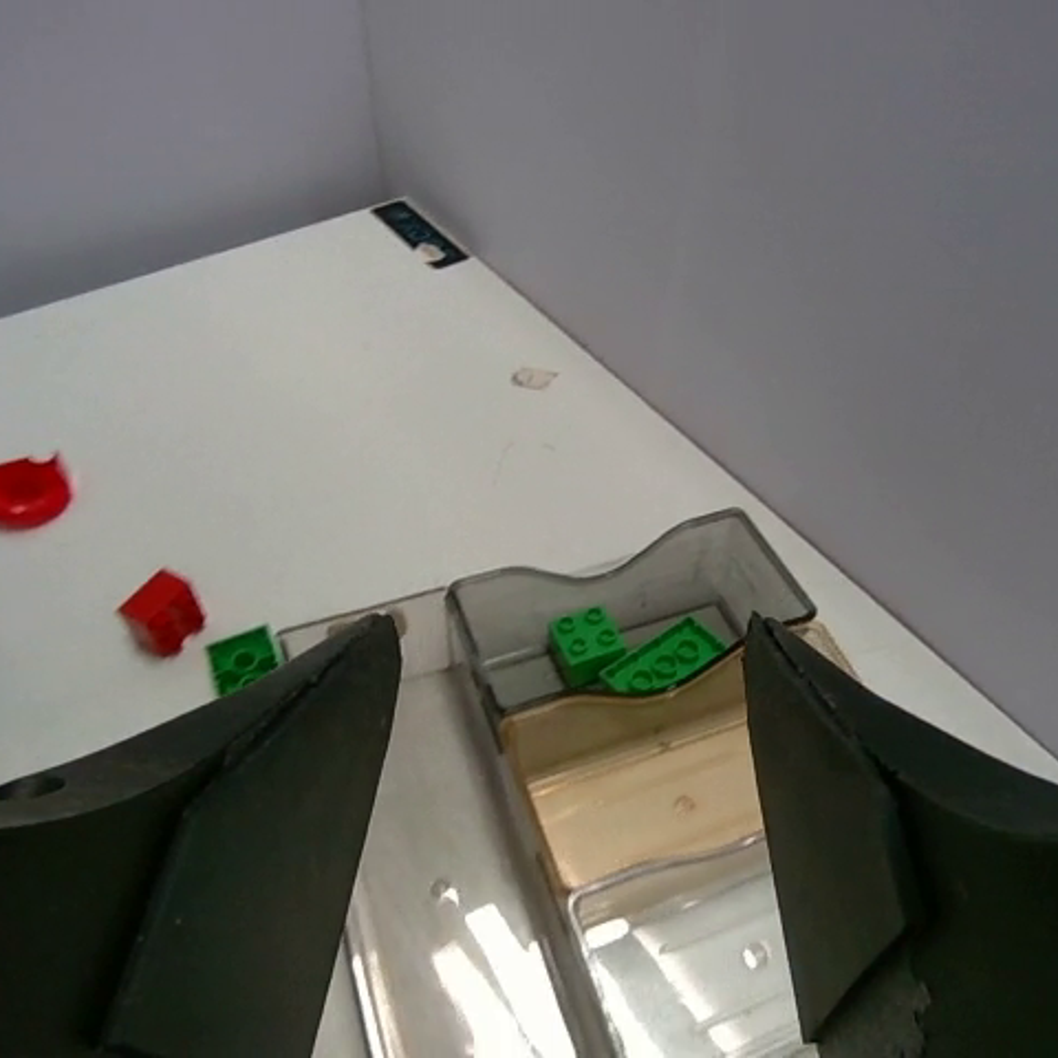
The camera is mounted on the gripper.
[request] If the picture were mirrored horizontally, on which side of the green lego at 585,638 would the green brick at 245,655 show up, right or left?
(a) right
(b) left
[reply] (a)
[request] If this image were shown on a transparent display and viewed from its back, is the green brick at 245,655 to the left or right of the green lego at 585,638?
(a) left
(b) right
[reply] (b)
